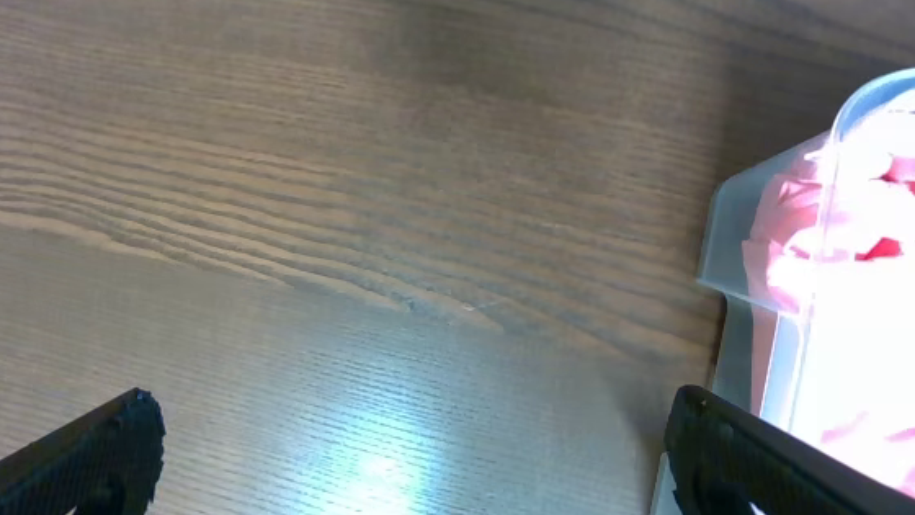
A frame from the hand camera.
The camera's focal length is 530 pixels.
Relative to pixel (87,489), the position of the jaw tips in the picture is higher.
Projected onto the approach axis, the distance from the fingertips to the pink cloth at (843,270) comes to 111 millimeters.
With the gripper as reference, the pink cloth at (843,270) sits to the right.
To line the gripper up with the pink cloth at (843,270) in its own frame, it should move 177 millimeters right and 35 millimeters down.
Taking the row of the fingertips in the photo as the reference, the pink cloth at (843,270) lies above it.
